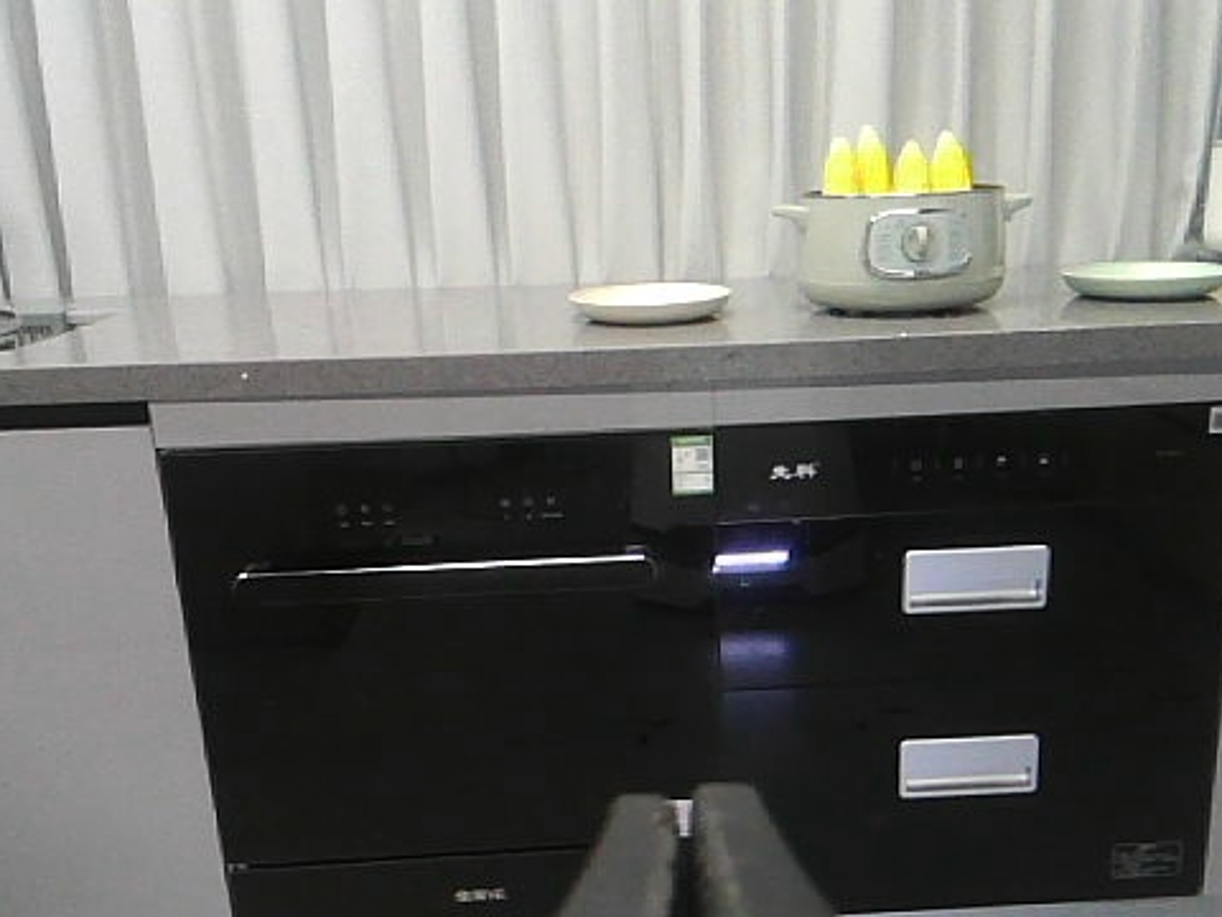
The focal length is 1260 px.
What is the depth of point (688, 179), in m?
1.86
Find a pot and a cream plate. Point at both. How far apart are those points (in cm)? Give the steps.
Pot: pixel (879, 253), depth ≈ 140.4 cm
Cream plate: pixel (670, 299), depth ≈ 156.6 cm
Difference across the image ≈ 23.3 cm
Depth difference = 156.6 - 140.4 = 16.2 cm
Straight-line distance = √(difference across the image² + depth difference²) = √(23.3² + 16.2²) = 28.4 cm
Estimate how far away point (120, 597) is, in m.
1.37
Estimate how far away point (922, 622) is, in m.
1.45
